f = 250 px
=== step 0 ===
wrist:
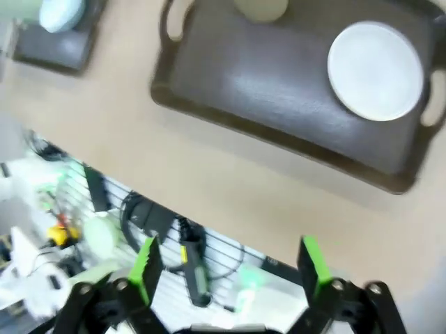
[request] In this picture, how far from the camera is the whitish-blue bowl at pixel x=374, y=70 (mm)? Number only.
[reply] 264
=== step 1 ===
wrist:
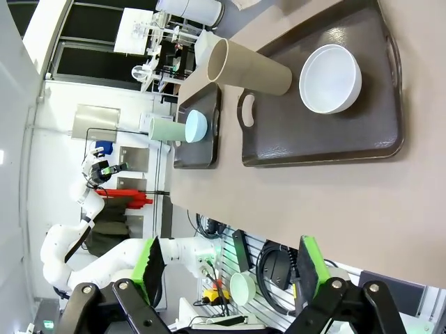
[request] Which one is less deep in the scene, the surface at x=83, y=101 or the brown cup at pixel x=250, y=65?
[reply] brown cup at pixel x=250, y=65
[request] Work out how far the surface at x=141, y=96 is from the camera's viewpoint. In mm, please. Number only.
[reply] 4301
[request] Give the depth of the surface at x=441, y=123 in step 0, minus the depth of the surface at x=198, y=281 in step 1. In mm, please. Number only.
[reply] -901
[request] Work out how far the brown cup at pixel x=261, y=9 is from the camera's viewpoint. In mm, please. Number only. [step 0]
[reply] 294
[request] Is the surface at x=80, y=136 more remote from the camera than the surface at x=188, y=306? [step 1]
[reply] Yes
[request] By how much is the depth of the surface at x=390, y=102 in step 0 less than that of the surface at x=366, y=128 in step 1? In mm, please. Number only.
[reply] 94
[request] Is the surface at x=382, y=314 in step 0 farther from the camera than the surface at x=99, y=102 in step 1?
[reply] No
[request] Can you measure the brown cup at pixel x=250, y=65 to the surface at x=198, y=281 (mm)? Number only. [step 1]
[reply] 1014
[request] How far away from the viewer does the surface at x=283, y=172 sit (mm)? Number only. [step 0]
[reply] 338
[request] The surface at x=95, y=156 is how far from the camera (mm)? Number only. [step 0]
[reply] 441
